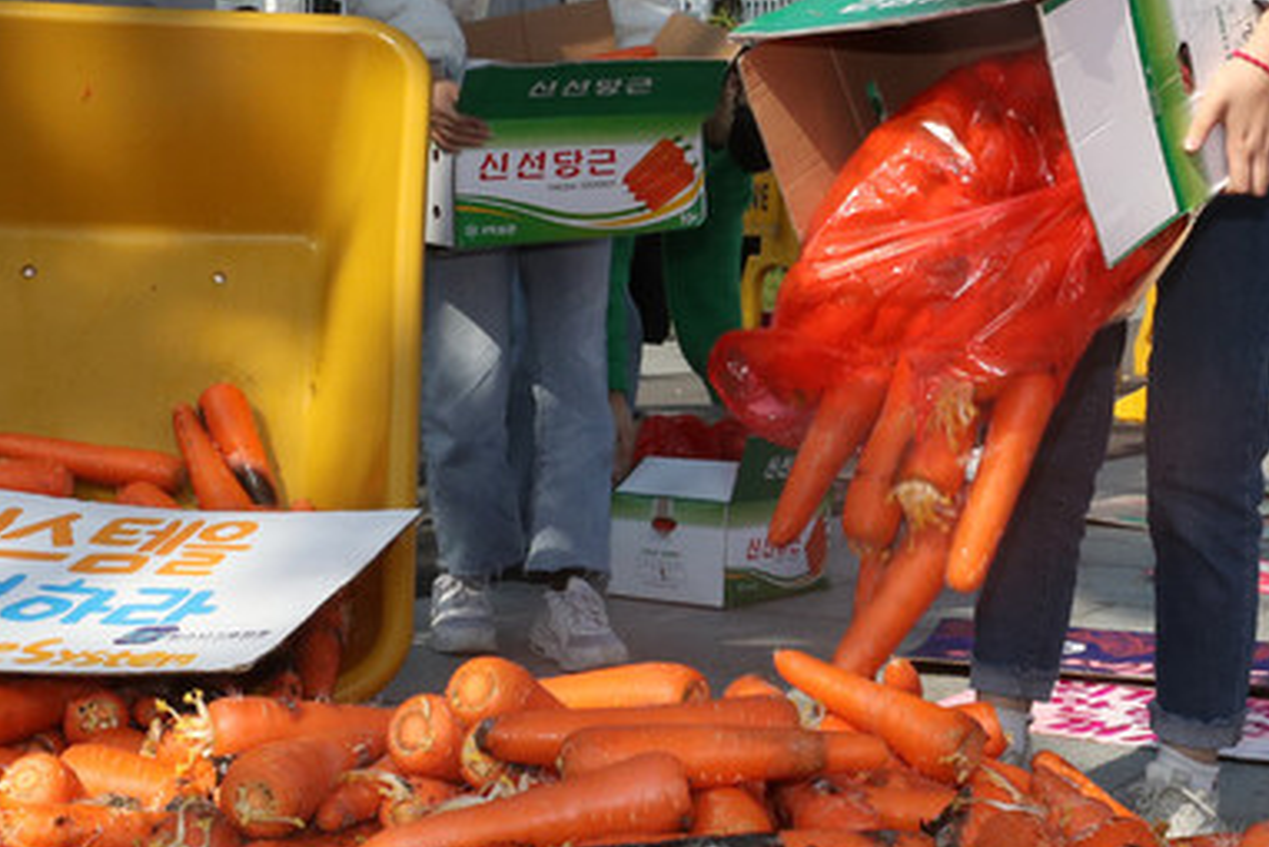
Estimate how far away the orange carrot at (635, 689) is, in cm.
273.0
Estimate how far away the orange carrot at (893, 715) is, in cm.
257.7
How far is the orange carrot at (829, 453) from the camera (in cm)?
293.0
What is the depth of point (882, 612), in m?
2.930
